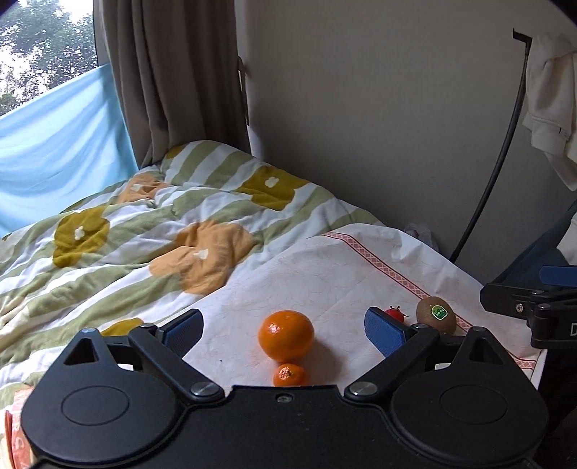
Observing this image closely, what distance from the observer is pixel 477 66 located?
1.419 ft

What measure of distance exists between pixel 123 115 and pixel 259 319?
3.822ft

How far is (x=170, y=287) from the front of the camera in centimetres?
58.9

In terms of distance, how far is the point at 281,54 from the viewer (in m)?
0.918

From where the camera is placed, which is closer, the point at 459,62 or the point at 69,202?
the point at 459,62

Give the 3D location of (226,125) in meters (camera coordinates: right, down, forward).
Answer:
(-0.305, -0.658, 1.285)

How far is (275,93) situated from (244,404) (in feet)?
4.124

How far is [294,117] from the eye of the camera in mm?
1068

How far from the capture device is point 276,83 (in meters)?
1.033

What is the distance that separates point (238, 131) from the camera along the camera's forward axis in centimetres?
131.4

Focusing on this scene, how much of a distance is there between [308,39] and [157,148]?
0.784 meters

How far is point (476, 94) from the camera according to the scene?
483 mm

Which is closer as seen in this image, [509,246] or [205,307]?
[205,307]

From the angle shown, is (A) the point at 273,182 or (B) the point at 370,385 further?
(A) the point at 273,182

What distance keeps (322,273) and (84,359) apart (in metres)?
0.340

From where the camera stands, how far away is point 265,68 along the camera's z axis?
102.8cm

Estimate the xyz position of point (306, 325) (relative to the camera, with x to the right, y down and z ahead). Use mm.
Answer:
(23, 80, 279)

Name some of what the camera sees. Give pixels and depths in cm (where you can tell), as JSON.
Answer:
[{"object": "red cherry tomato", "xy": [395, 312]}, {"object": "brown kiwi", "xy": [436, 315], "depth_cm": 28.0}, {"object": "flowered striped quilt", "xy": [151, 224], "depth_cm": 71.9}, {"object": "white cloth", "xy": [324, 274], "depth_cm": 38.8}, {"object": "small orange", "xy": [289, 375], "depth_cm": 24.7}, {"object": "beige wall", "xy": [379, 108], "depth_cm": 75.2}]
